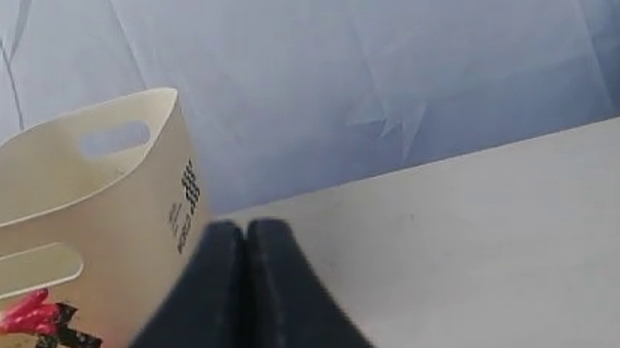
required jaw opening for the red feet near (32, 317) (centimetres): 2
